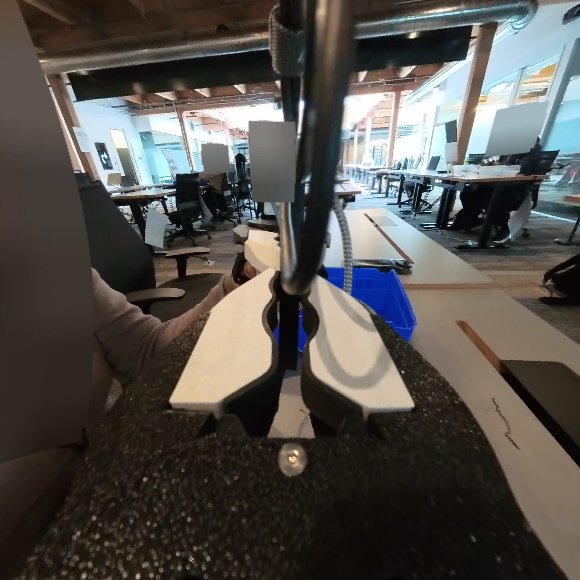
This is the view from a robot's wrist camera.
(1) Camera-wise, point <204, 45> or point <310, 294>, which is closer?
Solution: Should be point <310, 294>.
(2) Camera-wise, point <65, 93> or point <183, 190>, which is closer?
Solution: Should be point <183, 190>.
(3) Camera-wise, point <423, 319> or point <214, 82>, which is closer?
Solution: Should be point <423, 319>.
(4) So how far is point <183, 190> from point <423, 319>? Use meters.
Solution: Approximately 3.71 m.
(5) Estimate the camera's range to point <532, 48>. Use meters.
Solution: 4.19 m, roughly.
